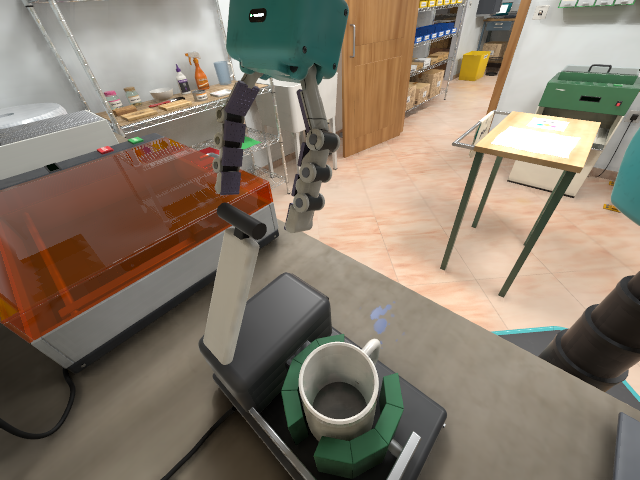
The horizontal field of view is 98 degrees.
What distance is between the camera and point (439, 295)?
1568 millimetres

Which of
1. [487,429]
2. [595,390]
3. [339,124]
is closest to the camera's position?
[487,429]

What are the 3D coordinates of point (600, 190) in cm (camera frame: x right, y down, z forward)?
(228.3, -40.3, 225.7)

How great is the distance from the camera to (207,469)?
13.00 inches

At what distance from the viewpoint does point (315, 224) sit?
7.054 feet

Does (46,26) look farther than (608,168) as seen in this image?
No

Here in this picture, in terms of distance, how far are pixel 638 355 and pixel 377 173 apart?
2.271 metres

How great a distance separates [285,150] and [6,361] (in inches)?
109.22

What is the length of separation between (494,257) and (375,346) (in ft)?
5.858

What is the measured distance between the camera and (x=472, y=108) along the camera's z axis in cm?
406.2

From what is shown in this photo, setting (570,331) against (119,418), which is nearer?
(119,418)

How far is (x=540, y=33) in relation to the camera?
2.205 metres

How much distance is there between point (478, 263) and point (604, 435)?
1549 millimetres

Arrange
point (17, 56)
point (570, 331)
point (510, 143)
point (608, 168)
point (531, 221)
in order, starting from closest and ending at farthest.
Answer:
1. point (570, 331)
2. point (510, 143)
3. point (17, 56)
4. point (531, 221)
5. point (608, 168)

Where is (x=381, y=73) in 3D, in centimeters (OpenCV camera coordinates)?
(61.3, -165.8, 276.1)

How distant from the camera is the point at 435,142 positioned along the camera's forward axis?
10.517ft

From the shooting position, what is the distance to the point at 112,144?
2.753 feet

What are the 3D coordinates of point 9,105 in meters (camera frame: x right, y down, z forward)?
(-1.612, -0.698, 1.440)

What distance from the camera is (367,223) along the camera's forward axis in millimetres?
2118

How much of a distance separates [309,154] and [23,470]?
516 millimetres

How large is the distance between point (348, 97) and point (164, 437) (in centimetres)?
285.2

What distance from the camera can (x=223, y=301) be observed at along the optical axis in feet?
0.913
